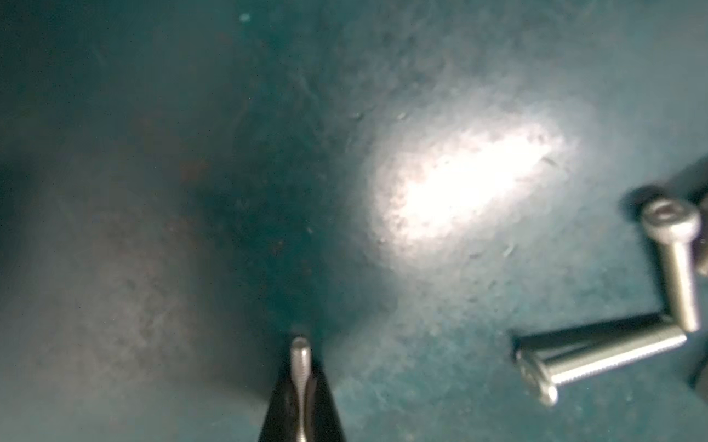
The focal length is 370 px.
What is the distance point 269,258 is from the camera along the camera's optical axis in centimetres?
7.7

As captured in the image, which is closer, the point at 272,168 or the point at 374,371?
the point at 272,168

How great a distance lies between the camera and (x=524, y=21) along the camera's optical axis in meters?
0.064

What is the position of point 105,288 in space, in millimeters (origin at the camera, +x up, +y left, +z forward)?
(-14, 53, 73)

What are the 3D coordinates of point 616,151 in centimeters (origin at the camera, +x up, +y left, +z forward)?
(1.3, -5.0, 8.0)

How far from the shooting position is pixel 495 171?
7.7cm

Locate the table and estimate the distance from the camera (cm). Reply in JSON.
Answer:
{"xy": [401, 16], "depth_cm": 6.0}

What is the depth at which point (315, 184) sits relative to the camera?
71mm

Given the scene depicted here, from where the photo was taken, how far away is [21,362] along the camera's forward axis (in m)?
0.077

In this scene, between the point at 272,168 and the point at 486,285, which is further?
the point at 486,285

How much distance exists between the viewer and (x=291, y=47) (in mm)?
59

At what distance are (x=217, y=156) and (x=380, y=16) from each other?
36 mm

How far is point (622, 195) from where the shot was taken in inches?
3.33

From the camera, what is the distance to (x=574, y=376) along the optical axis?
0.098 meters

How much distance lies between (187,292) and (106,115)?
0.038m

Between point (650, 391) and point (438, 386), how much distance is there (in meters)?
0.059

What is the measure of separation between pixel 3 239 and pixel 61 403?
45 millimetres
